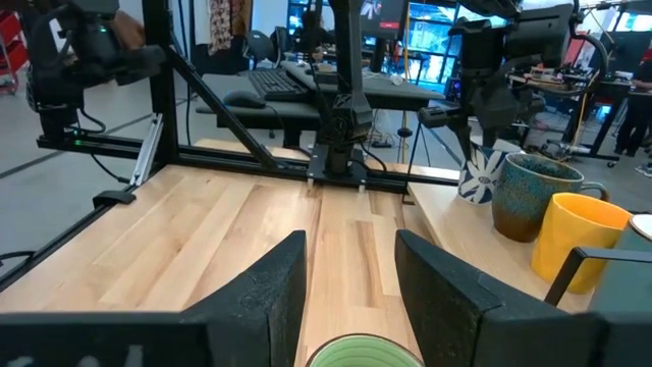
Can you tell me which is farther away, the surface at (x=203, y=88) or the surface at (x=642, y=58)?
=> surface at (x=642, y=58)
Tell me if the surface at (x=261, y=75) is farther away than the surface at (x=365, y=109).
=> Yes.
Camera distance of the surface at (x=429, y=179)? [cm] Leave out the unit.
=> 72.9
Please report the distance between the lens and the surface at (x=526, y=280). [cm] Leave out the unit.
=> 41.3
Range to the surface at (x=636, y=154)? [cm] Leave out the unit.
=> 390.3
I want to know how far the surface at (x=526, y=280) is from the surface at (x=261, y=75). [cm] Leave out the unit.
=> 112.9
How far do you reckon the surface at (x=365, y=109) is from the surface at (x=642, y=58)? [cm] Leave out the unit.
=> 422.5
